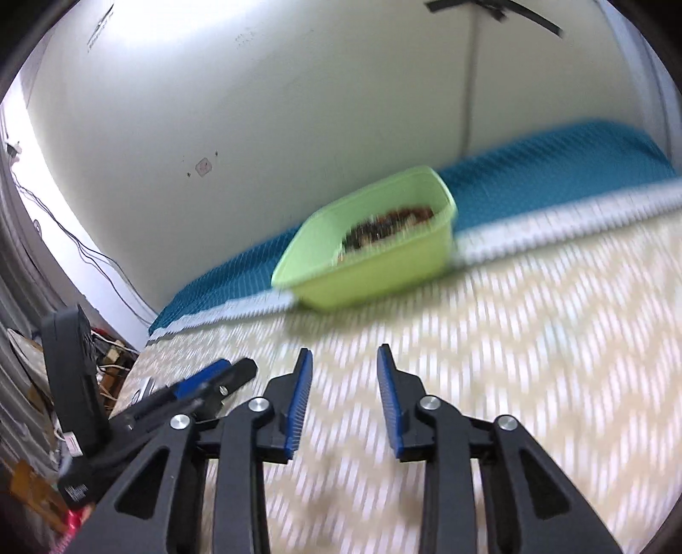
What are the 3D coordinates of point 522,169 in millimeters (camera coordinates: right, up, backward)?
(222, 146, -241)

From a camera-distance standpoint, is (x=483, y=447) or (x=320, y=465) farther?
(x=320, y=465)

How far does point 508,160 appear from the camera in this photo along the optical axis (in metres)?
0.254

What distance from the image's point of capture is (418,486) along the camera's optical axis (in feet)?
0.335

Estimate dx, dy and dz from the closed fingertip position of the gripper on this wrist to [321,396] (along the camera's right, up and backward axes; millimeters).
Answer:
(-17, -44, -52)

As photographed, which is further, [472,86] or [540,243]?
[472,86]

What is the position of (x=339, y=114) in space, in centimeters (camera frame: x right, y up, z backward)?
(-0.4, 22.7, -28.7)

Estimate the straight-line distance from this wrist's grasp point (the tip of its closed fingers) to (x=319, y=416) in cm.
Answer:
7.1

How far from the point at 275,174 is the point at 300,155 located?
5.1 cm

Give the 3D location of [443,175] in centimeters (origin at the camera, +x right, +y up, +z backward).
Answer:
(13.3, 14.9, -30.5)

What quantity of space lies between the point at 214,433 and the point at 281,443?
0.077ft

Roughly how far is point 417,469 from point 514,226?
21.3 cm

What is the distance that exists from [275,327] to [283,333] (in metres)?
0.022

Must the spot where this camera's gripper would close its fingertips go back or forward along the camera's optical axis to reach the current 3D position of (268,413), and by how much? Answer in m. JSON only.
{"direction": "back", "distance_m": 0.054}

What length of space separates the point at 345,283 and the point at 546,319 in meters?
0.152

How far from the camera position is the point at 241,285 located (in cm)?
43.4

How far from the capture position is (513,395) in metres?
0.110

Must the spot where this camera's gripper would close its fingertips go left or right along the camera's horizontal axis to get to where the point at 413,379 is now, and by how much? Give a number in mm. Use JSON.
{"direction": "right", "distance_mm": 27}

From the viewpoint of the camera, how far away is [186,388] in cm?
17.7

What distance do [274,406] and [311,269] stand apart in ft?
0.680

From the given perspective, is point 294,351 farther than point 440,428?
Yes

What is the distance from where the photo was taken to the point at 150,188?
0.395 m

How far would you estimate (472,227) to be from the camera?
23.0 centimetres

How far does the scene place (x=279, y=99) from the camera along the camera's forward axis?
0.279 m

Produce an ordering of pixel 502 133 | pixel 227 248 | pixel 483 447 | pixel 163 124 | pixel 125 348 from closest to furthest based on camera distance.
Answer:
1. pixel 483 447
2. pixel 502 133
3. pixel 163 124
4. pixel 227 248
5. pixel 125 348

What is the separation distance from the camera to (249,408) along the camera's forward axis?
0.246 feet

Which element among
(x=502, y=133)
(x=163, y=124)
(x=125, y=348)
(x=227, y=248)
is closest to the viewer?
(x=502, y=133)
